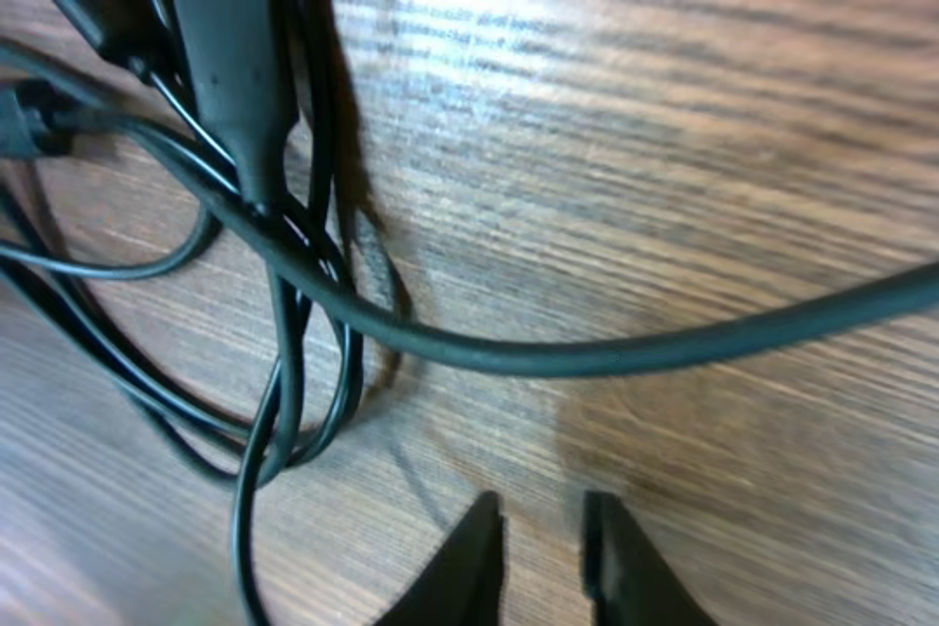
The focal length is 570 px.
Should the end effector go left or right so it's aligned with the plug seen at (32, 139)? Looks like left.
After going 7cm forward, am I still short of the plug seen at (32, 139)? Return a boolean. False
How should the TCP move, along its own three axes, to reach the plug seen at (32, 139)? Shift 10.4cm to the left, 5.6cm up and 4.4cm forward.
